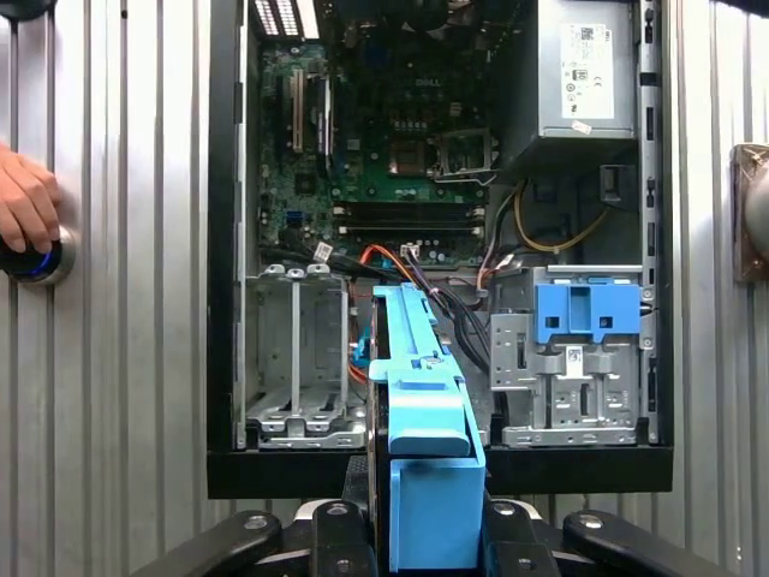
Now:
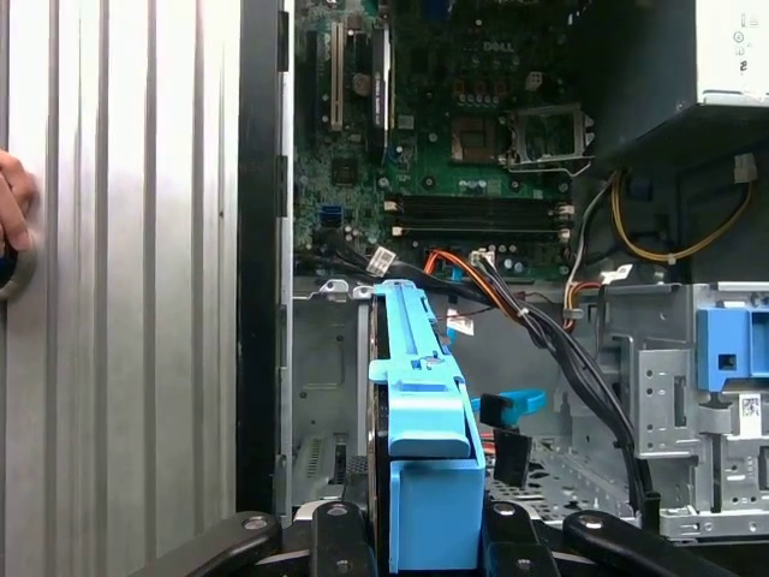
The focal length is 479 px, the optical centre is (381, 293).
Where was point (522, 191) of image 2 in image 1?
[446, 197]
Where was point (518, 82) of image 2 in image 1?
[443, 110]
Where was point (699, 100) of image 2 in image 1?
[540, 134]
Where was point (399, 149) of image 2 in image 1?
[347, 166]
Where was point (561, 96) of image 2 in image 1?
[477, 121]
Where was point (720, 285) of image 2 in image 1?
[549, 267]
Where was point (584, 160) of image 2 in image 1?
[491, 172]
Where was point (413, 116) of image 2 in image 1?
[359, 139]
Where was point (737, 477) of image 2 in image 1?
[564, 406]
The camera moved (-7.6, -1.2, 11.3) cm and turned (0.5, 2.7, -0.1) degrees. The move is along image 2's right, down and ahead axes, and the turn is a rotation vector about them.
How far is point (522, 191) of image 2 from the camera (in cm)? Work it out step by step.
In image 1: (446, 197)
Lens distortion: small
Without the rotation = (446, 197) rotated by (-0.5, -2.7, 0.1) degrees = (423, 202)
Disparity in x = 423 - 522 = -99 px
Pixels from centre = 423 - 381 = 42 px
Depth = (focal length * move right - pixels from centre * move ahead) / disparity = (479 * (-7.6) - 42 * 11.3) / (-99) = (-3640.4 - 474.6) / (-99) = -4115 / (-99) = 41.6 cm
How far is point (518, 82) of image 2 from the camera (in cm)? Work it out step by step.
In image 1: (443, 110)
Lens distortion: small
Without the rotation = (443, 110) rotated by (-0.5, -2.7, 0.1) degrees = (420, 116)
Disparity in x = 420 - 518 = -98 px
Pixels from centre = 420 - 381 = 39 px
Depth = (focal length * move right - pixels from centre * move ahead) / disparity = (479 * (-7.6) - 39 * 11.3) / (-98) = (-3640.4 - 440.7) / (-98) = -4081.1 / (-98) = 41.6 cm
